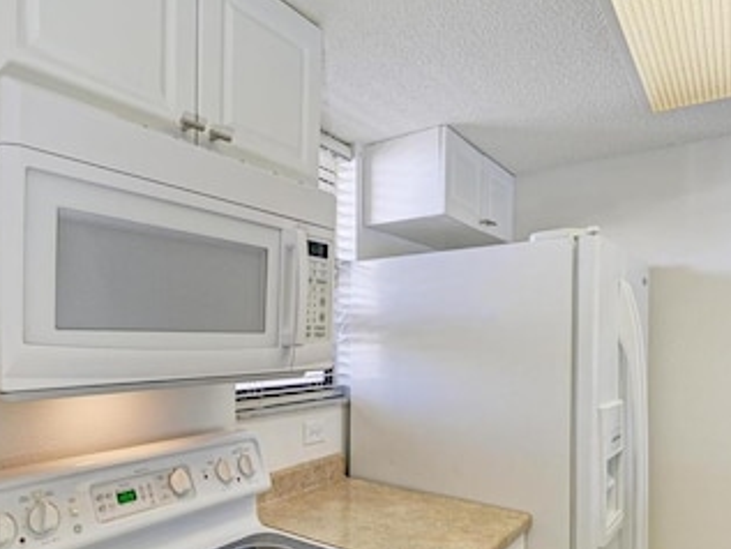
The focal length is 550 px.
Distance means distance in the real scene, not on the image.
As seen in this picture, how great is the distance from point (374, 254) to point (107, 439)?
1.47 meters

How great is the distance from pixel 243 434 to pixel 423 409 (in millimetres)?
704

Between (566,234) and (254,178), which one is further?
(566,234)

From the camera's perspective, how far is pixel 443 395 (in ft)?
6.07

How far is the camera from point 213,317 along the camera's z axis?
3.25ft

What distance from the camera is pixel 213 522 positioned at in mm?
1259

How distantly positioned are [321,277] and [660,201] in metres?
1.77

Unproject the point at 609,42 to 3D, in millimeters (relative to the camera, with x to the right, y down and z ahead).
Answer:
(590, -576, 1655)

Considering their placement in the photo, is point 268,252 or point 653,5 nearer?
point 268,252

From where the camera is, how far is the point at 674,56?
174 cm

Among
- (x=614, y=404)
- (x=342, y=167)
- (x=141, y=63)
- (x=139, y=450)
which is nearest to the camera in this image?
(x=141, y=63)

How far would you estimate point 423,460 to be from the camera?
1867mm

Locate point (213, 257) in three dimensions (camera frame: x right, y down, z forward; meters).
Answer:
(-0.29, -0.03, 1.00)

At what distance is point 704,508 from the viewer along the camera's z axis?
230 cm

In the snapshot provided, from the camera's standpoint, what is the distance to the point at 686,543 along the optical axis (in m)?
2.31

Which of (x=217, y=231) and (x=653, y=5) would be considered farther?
(x=653, y=5)

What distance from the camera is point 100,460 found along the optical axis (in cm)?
104

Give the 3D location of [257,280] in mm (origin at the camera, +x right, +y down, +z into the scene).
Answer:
(-230, 16, 1096)

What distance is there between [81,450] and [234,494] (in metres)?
0.39

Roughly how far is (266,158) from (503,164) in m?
1.66

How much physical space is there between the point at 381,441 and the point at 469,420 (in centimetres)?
33

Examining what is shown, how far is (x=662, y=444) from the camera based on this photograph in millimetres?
2392

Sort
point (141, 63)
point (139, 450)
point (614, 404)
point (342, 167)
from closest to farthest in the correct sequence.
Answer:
point (141, 63)
point (139, 450)
point (614, 404)
point (342, 167)
